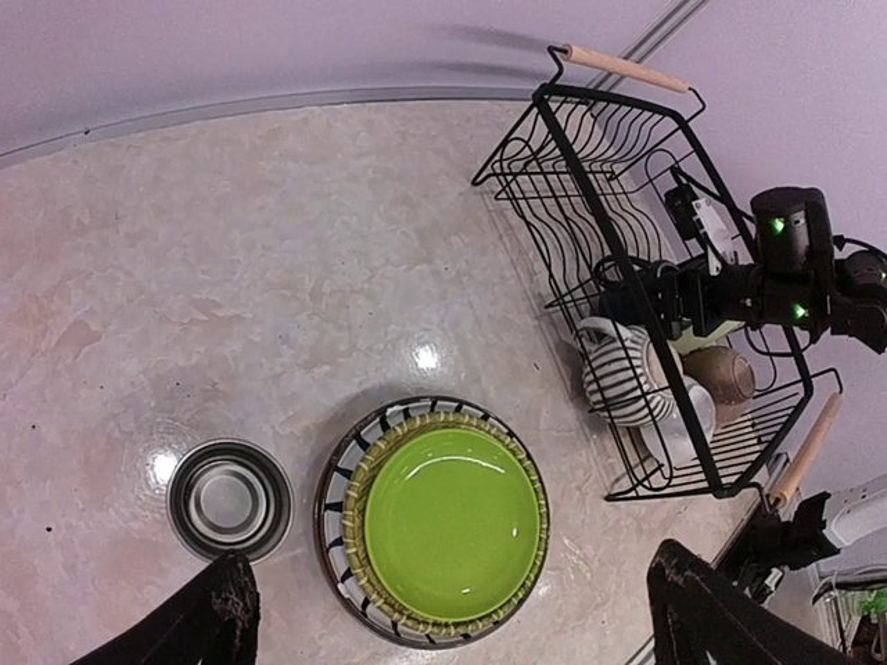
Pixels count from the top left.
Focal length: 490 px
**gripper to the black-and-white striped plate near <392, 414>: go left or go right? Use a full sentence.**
Relative to my fingers, the black-and-white striped plate near <392, 414> is on my left.

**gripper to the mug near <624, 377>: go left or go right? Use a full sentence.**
Relative to my fingers, the mug near <624, 377> is on my right.

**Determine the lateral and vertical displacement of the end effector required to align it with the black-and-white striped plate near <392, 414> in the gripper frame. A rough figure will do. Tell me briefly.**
You'd move 2 in left and 6 in down.

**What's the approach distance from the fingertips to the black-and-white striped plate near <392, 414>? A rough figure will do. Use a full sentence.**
Counting only the direction the gripper points, the black-and-white striped plate near <392, 414> is ahead of the jaw tips by 10 in.

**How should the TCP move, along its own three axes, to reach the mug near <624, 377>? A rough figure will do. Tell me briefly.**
Go 7 in right, 5 in down and 12 in forward.

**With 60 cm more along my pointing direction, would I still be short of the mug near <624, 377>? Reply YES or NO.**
NO

